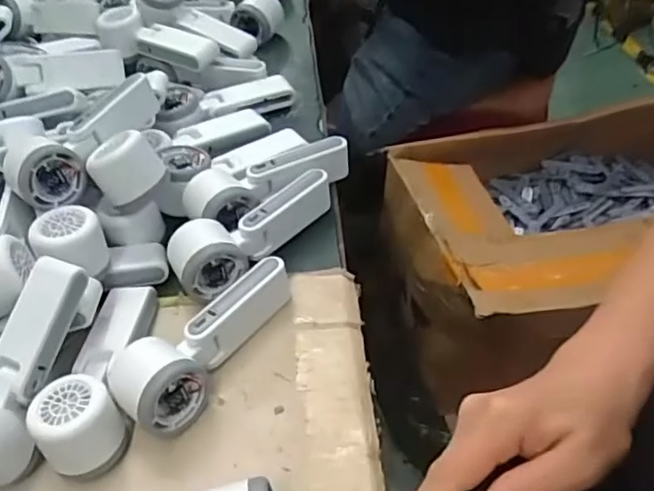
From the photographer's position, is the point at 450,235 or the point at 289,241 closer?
the point at 289,241

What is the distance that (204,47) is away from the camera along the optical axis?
0.709m

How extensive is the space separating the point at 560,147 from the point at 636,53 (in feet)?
3.653

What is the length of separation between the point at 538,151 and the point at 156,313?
2.464ft

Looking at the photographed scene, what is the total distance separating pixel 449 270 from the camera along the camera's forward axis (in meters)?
0.802

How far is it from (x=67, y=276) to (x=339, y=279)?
0.225 m

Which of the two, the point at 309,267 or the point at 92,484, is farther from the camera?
the point at 309,267

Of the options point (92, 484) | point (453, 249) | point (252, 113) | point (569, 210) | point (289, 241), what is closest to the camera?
point (92, 484)

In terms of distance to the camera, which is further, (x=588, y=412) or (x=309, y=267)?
(x=309, y=267)

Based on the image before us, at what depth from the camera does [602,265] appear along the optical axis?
81.7 cm

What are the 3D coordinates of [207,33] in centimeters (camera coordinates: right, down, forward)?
(-14.7, -26.0, 73.4)

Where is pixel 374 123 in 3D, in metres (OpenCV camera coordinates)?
(0.079, -0.214, 1.083)

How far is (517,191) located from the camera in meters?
1.073

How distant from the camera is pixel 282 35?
0.831 metres

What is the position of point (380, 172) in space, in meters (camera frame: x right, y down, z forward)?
(0.098, -0.139, 1.174)

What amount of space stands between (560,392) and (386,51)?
841mm

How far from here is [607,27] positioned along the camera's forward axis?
1.940 m

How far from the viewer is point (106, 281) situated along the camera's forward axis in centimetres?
52.5

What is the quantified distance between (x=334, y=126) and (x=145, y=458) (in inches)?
30.49

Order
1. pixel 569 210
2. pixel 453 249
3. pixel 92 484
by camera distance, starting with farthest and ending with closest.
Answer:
pixel 569 210 → pixel 453 249 → pixel 92 484

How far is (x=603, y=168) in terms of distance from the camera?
3.614 feet

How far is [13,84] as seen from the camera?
604 millimetres

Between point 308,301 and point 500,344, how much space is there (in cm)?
37.6
